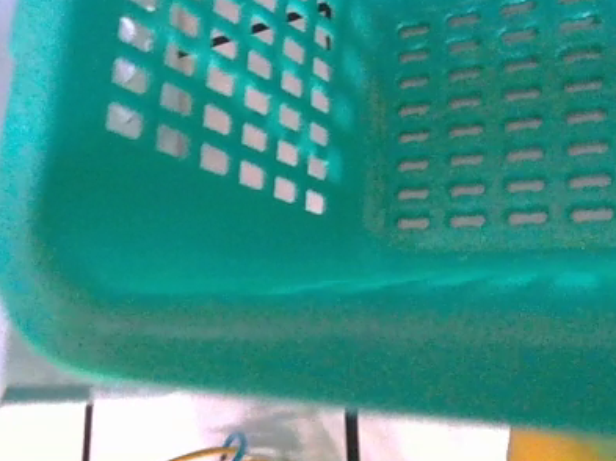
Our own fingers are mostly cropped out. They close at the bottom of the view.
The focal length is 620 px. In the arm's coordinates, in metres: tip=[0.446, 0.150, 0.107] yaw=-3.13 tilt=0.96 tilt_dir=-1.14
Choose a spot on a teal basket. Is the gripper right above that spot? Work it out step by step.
Teal basket: at (367, 115)
Where the gripper would land: (408, 447)
Error right in the picture ~ 0.001 m
Error up in the picture ~ 0.098 m
Picture right, in the arm's axes = (cos(yaw), sin(yaw)) = (cos(-3.13), sin(-3.13)) = (-1.000, -0.012)
Picture up, in the arm's axes = (-sin(yaw), cos(yaw)) = (0.012, -1.000)
Move = error right * picture right + error up * picture up = 0.001 * (-1.000, -0.012) + 0.098 * (0.012, -1.000) = (0.000, -0.098) m
Goal = tip + move = (0.446, 0.150) + (0.000, -0.098) = (0.446, 0.052) m
Distance to move = sqrt(0.000**2 + (-0.098)**2) = 0.098 m
Lined up (within 0.02 m)? 0.098 >= 0.02, so no
